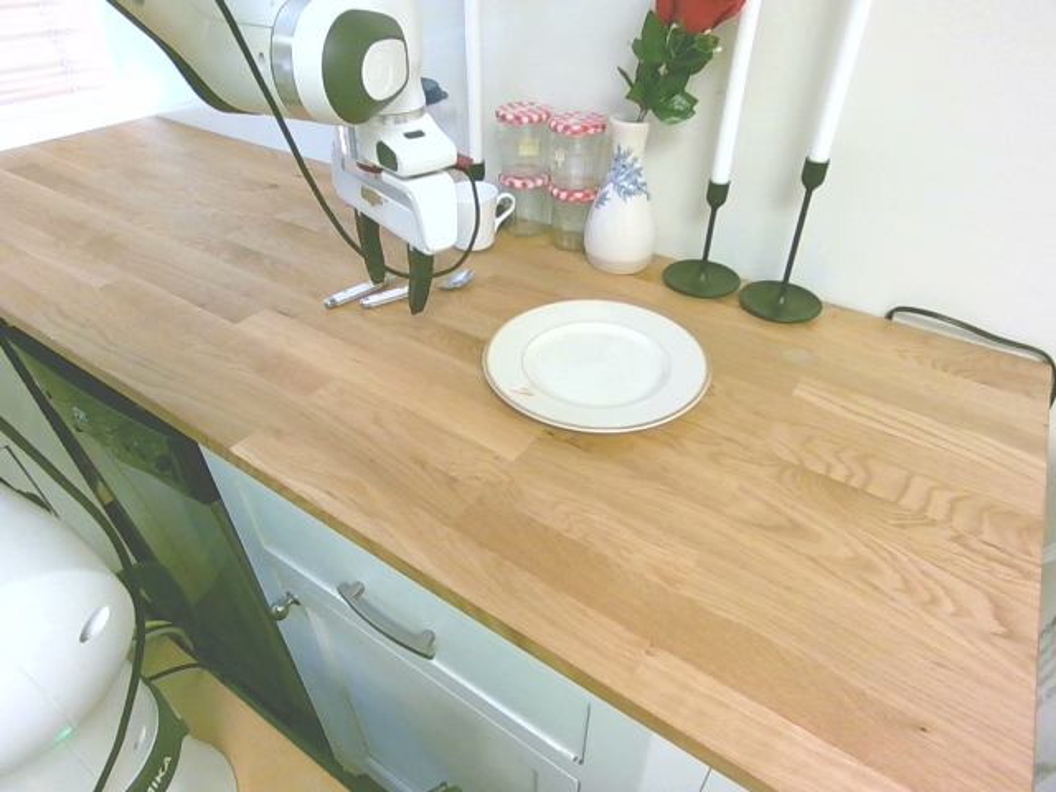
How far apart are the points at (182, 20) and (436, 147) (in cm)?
22.0
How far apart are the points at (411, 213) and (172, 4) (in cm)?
24.6
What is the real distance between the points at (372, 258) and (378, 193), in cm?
10.8
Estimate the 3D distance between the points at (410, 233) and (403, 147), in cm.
8.7
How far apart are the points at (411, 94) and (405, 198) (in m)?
0.10
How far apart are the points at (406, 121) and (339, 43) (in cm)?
13.0
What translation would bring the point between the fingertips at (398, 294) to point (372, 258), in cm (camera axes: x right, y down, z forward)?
-3.1, -4.3, -0.2
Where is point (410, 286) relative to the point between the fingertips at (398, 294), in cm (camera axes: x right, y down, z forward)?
2.4, -0.1, -5.4
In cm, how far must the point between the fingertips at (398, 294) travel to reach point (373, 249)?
5.9
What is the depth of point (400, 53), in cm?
54.6
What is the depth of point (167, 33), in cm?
48.7
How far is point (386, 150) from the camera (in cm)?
60.4
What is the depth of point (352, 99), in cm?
51.8
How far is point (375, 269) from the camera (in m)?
0.78
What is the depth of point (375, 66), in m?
0.52
